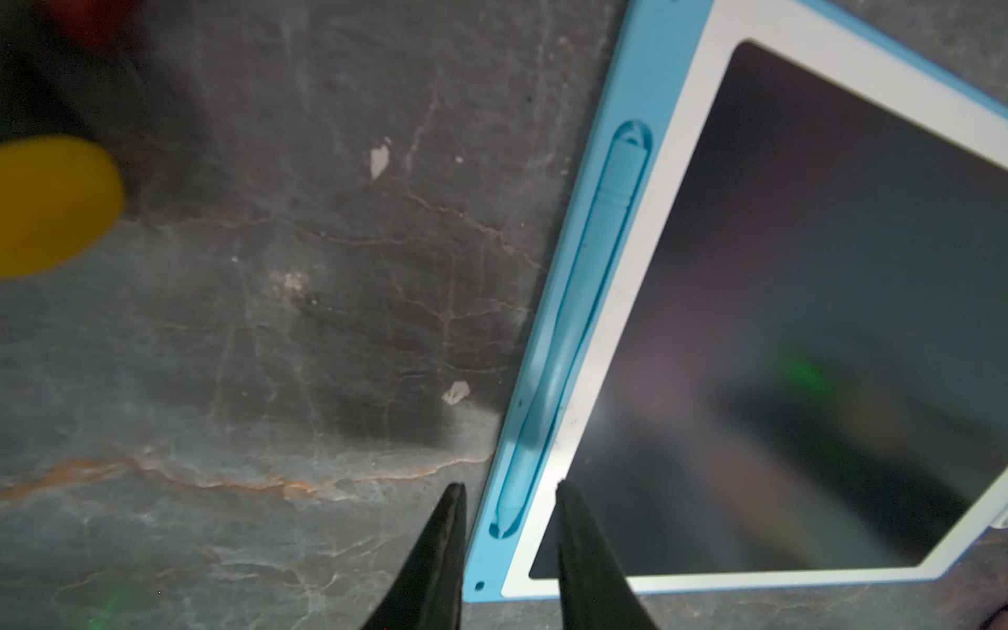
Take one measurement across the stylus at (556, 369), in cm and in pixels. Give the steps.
True size ~ 12.6 cm
Edge pixels: (501, 537), (638, 122)
Size in pixels = sqrt((638 - 501)**2 + (537 - 122)**2) = 437 px
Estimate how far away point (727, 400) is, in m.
0.117
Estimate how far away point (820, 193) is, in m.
0.094
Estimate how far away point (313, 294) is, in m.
0.083
